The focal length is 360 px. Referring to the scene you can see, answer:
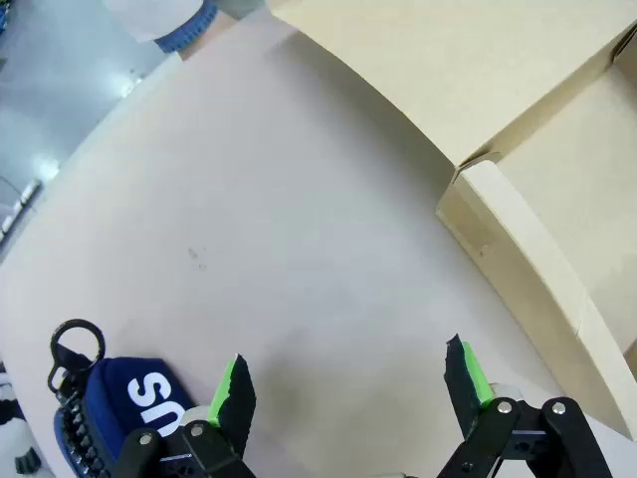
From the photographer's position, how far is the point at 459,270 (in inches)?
9.20

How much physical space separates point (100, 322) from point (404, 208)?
27.1cm

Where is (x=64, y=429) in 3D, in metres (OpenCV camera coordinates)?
(-0.161, 0.117, 0.165)

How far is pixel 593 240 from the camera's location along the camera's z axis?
0.716 feet

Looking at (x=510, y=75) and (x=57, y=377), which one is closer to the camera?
(x=510, y=75)

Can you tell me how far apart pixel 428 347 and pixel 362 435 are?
78mm

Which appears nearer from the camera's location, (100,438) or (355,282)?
(100,438)

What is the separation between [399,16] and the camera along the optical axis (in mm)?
188

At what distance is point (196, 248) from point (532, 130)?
0.896 feet

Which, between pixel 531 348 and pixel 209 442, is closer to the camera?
pixel 209 442

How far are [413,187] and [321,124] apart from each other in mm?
84

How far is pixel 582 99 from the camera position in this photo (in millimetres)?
233

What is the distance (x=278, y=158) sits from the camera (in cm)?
26.6

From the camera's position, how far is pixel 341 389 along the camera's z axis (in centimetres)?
23.5

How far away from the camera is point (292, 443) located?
23.4cm

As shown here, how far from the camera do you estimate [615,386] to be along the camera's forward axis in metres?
0.125

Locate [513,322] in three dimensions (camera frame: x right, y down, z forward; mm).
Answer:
(135, 54, 222)

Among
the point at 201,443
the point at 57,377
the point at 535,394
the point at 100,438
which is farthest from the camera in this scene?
the point at 57,377

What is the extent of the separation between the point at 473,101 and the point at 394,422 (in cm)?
20.8

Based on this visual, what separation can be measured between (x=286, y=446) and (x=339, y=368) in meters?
0.073

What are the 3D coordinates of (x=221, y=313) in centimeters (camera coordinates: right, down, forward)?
(-7.2, 5.0, 25.6)

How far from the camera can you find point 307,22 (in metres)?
0.208

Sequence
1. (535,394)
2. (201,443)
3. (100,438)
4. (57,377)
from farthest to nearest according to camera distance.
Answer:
1. (57,377)
2. (535,394)
3. (100,438)
4. (201,443)
